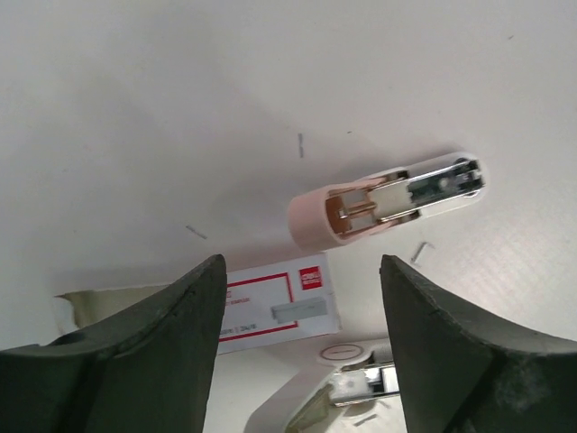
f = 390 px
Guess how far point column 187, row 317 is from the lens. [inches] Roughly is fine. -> 4in.
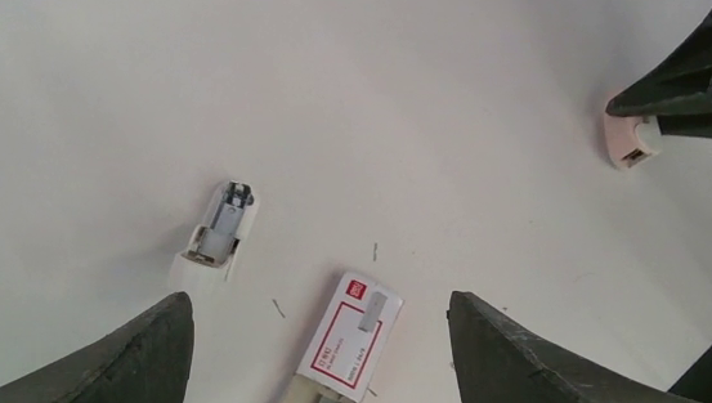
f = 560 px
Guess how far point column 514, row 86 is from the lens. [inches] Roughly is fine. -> 18in.
